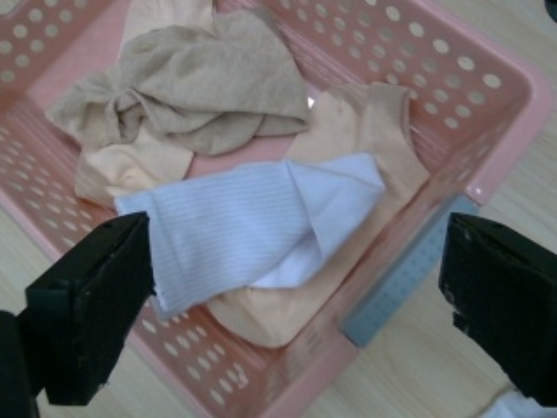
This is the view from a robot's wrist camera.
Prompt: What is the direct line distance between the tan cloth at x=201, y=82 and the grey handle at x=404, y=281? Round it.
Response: ~7 inches.

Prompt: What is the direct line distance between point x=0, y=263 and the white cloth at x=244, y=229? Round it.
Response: ~7 inches.

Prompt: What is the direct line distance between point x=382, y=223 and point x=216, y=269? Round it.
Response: ~4 inches.

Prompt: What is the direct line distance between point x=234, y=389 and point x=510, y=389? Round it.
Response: ~7 inches.

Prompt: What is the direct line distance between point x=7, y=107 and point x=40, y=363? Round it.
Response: ~11 inches.

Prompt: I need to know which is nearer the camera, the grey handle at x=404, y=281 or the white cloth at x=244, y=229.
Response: The grey handle.

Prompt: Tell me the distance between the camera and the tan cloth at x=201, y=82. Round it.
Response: ~9 inches.

